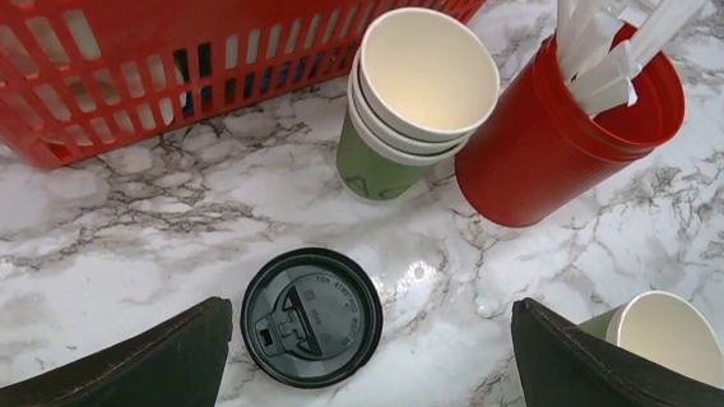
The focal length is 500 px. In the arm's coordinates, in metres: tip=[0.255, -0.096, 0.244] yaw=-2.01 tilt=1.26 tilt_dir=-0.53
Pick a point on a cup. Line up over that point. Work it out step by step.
Cup: pixel (428, 74)
Where the gripper would land: (294, 379)
Gap right in the picture ~ 0.059 m
Gap up in the picture ~ 0.176 m
Picture right, in the arm's axes = (cos(yaw), sin(yaw)) = (cos(-2.01), sin(-2.01)) = (-0.425, -0.905)
Picture up, in the arm's axes = (-sin(yaw), cos(yaw)) = (0.905, -0.425)
Move = gap right * picture right + gap up * picture up = 0.059 * (-0.425, -0.905) + 0.176 * (0.905, -0.425) = (0.134, -0.128) m
Target = tip + move = (0.255, -0.096) + (0.134, -0.128) = (0.389, -0.224) m
Length of the move = sqrt(0.134**2 + (-0.128)**2) = 0.185 m
Lined up before moving (within 0.02 m)? 0.185 >= 0.02, so no
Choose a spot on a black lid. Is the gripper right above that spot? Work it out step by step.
Black lid: pixel (312, 309)
Where the gripper would land: (294, 379)
Gap right in the picture ~ 0.008 m
Gap up in the picture ~ 0.046 m
Picture right, in the arm's axes = (cos(yaw), sin(yaw)) = (cos(-2.01), sin(-2.01)) = (-0.425, -0.905)
Picture up, in the arm's axes = (-sin(yaw), cos(yaw)) = (0.905, -0.425)
Move = gap right * picture right + gap up * picture up = 0.008 * (-0.425, -0.905) + 0.046 * (0.905, -0.425) = (0.038, -0.027) m
Target = tip + move = (0.255, -0.096) + (0.038, -0.027) = (0.293, -0.123) m
Length of the move = sqrt(0.038**2 + (-0.027)**2) = 0.047 m
Lined up (within 0.02 m)? 0.047 >= 0.02, so no
